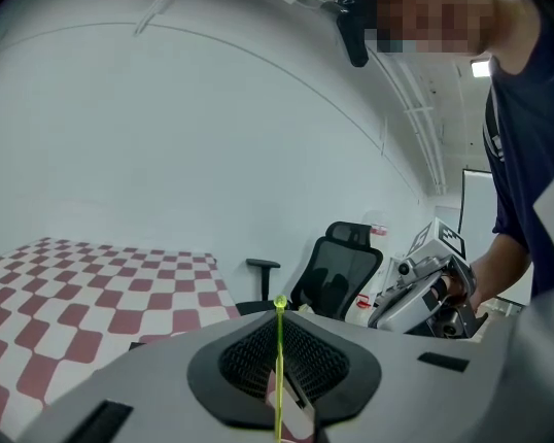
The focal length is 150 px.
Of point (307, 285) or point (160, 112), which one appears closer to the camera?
point (160, 112)

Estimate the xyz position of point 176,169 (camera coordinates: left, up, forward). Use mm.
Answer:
(517, 275, 709)

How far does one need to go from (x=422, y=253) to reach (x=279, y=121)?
1077 mm

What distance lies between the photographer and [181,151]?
2.320 feet

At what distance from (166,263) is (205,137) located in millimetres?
666

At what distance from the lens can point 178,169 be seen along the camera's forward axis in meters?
0.714

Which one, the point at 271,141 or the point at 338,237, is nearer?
the point at 271,141

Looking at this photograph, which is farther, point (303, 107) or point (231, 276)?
point (303, 107)

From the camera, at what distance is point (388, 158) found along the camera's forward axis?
1754 mm

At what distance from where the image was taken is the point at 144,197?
2.114 feet

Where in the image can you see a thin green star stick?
(280,373)

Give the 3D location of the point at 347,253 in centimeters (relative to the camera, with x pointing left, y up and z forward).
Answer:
(-47.1, -21.4, 96.8)

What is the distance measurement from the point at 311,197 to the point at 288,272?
60.7 cm

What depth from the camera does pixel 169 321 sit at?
27.3 centimetres

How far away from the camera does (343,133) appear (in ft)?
4.138

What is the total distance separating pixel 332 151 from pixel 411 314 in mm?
1335

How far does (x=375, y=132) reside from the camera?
153.6 cm

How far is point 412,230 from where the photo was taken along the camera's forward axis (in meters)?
2.719
